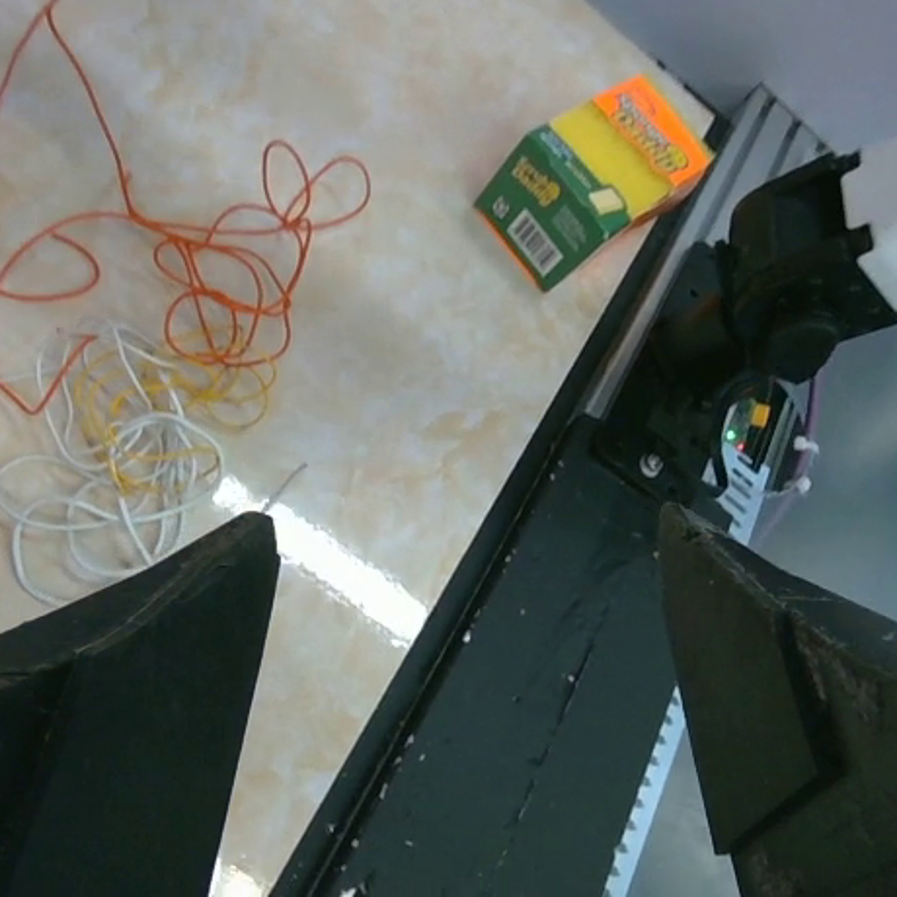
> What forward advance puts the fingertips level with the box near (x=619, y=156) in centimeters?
31.3 centimeters.
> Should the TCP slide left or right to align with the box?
Right.
